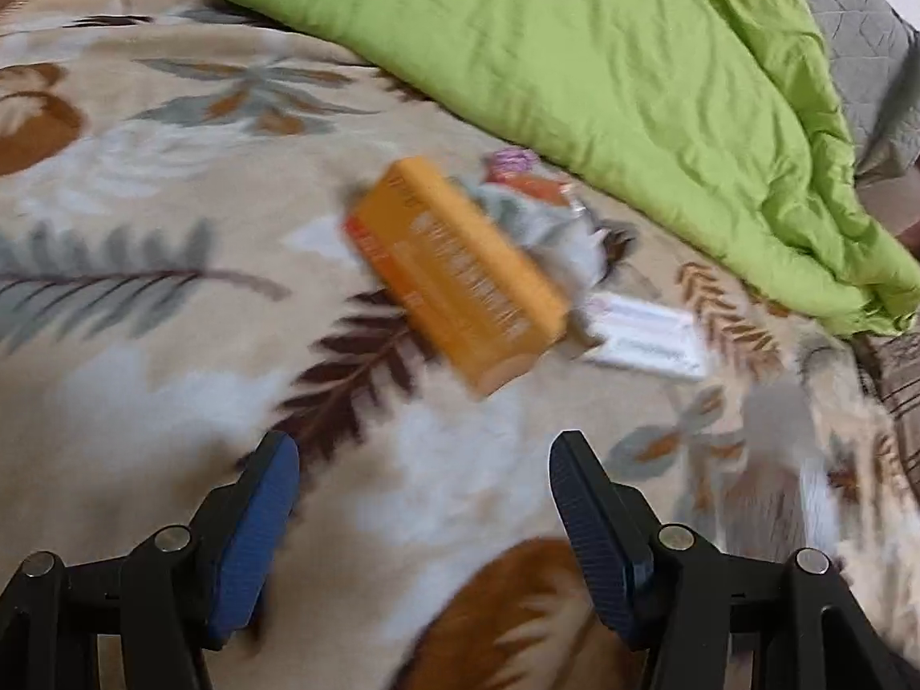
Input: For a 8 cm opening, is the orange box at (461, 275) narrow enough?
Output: Yes
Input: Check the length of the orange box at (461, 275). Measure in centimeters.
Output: 10.7 cm
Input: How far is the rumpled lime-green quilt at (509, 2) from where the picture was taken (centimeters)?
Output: 38.5 cm
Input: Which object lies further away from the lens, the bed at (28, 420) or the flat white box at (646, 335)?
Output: The flat white box
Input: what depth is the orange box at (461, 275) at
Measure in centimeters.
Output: 20.9 cm
